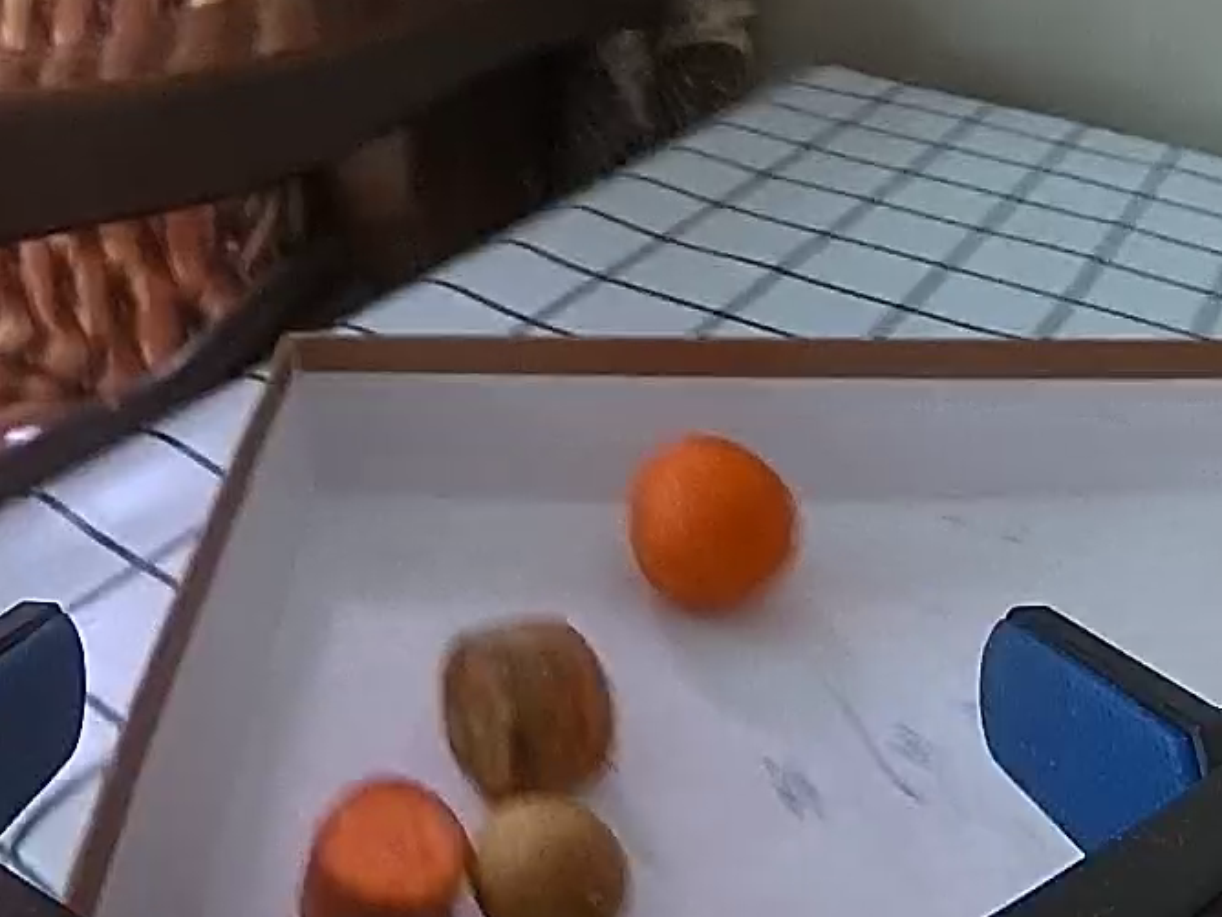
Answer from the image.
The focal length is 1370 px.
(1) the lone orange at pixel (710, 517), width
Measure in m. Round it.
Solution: 0.04 metres
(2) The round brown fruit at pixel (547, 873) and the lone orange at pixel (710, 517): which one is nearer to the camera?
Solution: the round brown fruit
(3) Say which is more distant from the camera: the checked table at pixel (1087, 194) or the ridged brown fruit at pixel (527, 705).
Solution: the checked table
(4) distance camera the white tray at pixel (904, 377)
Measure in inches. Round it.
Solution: 13 inches
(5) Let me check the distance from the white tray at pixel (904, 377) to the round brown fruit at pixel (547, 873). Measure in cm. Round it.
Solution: 16 centimetres
